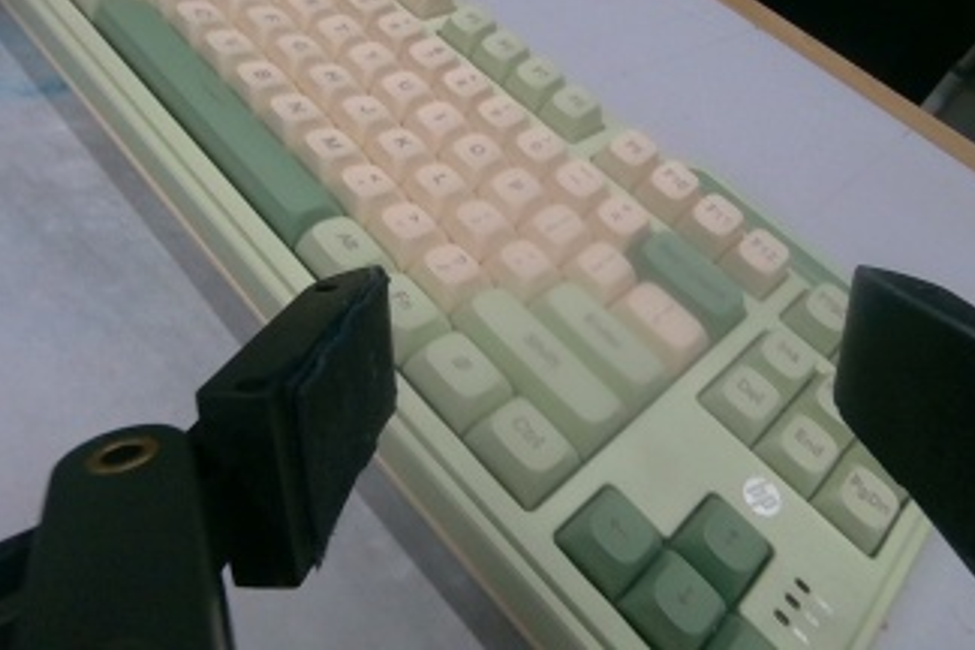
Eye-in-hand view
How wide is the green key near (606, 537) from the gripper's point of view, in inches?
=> Roughly 0.7 inches.
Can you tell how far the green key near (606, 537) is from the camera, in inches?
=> Roughly 5.5 inches.
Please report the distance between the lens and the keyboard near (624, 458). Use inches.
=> Roughly 6.3 inches.
